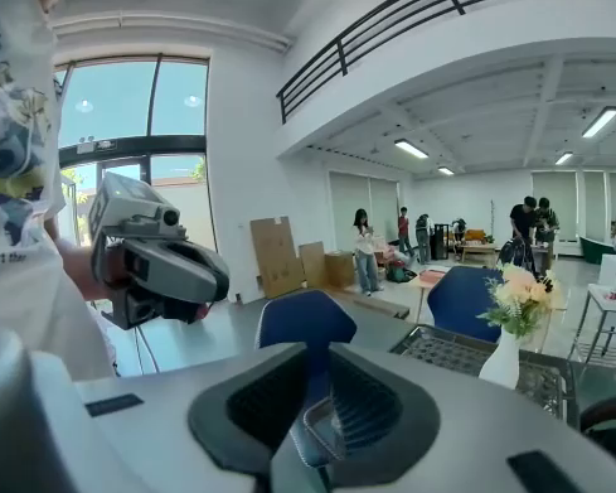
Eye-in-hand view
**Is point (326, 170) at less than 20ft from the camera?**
Yep

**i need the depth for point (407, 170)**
Roughly 18.4ft from the viewpoint.

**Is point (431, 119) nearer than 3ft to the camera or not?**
Nope

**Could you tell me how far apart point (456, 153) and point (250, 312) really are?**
Approximately 18.6ft.

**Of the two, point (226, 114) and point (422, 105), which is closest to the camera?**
Point (422, 105), it seems.

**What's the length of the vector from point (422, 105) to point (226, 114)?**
I get 10.2ft.

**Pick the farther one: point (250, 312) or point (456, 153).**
Point (456, 153) is deeper.

